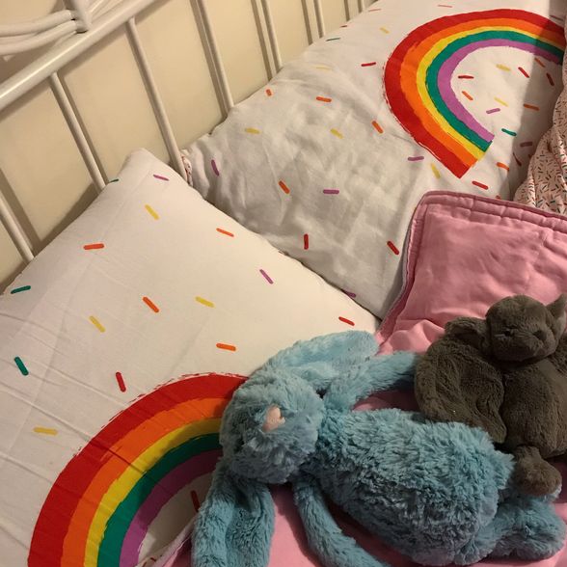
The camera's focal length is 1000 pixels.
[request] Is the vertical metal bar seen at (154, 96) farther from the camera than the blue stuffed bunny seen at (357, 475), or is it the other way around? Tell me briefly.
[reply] The vertical metal bar.
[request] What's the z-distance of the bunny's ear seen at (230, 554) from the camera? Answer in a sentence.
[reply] I'd estimate 0.766 meters.
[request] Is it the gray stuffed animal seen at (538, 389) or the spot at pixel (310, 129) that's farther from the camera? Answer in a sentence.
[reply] The farther one is the spot at pixel (310, 129).
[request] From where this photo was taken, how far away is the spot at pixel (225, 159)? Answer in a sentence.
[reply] The depth is 1.049 meters.
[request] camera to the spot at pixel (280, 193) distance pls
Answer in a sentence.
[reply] It's about 1.036 meters away.
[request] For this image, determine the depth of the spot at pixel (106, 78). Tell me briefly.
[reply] Depth: 0.969 meters.
